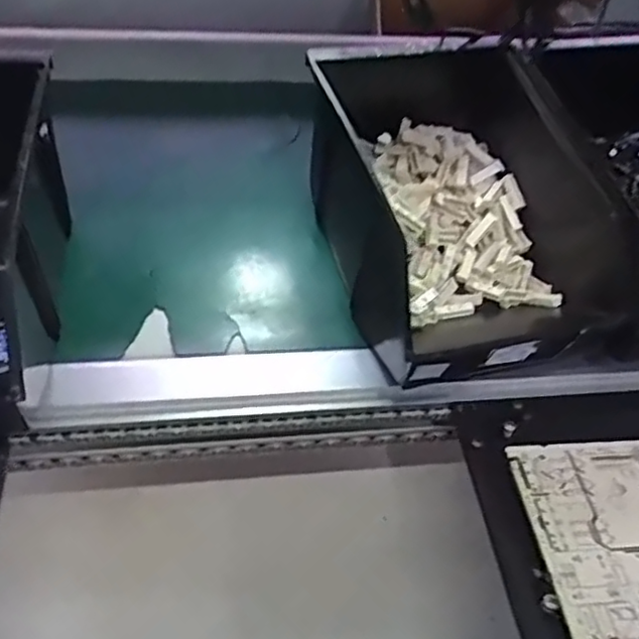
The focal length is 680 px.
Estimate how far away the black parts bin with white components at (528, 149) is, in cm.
46.4
